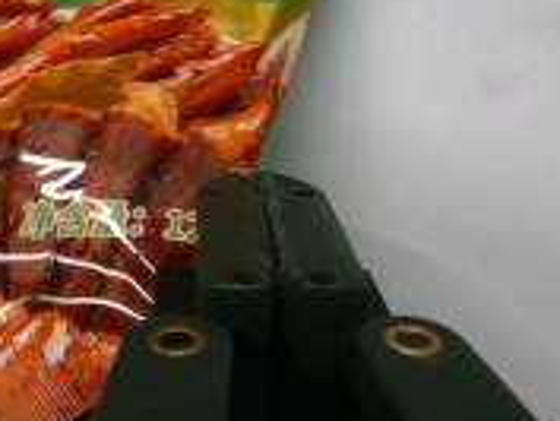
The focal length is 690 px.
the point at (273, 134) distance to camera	15 centimeters.
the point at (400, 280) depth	13 centimeters.
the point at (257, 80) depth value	14 centimeters.
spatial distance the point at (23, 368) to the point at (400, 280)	7 centimeters.
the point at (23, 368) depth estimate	11 centimeters.
